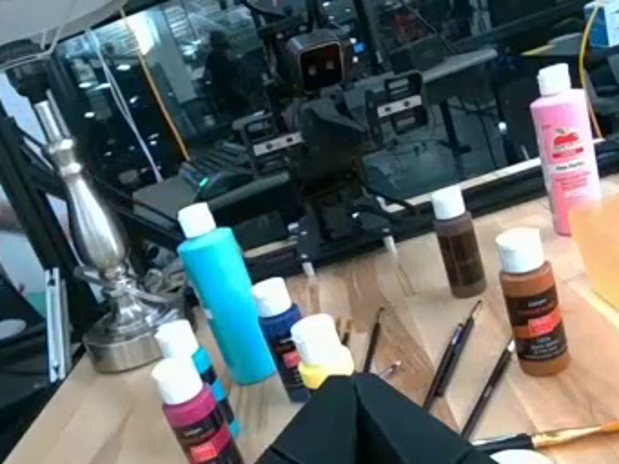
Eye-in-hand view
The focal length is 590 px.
Suppose a tracker confused the two and placed the white cap seen at (173, 374) at the yellow bottle seen at (325, 357)'s location. In the image, is its error toward the left or right? right
To set a block down between the brown bottle seen at (529, 276) and the white cap seen at (173, 374) in the image, which side of the brown bottle seen at (529, 276) should it go on, right or left? left
The pink bottle seen at (560, 106) would fall on which page of a book spread, left or right, if the image is printed as-is? right
Turn the image a quarter turn counterclockwise. Which of the pink bottle seen at (560, 106) or the brown bottle seen at (529, 276) would then be further left? the pink bottle
Cutting a strip off one side of this photo to lose the brown bottle seen at (529, 276) but keep the yellow bottle seen at (325, 357), which side should I cut, right or left? right
If a portrait-mode effect kept the foreground crisp and blurred the background, which of the pink bottle seen at (560, 106) or the yellow bottle seen at (325, 357) would end up sharper? the yellow bottle
